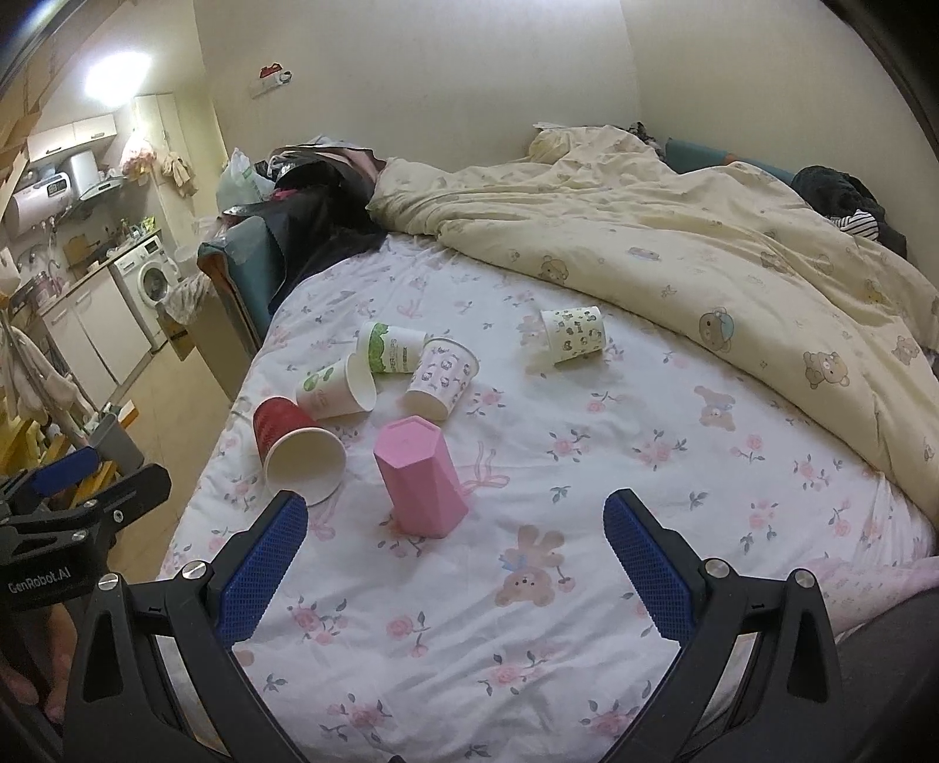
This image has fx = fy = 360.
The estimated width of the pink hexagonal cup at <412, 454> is 54 millimetres.
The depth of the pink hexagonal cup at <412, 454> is 253 millimetres.
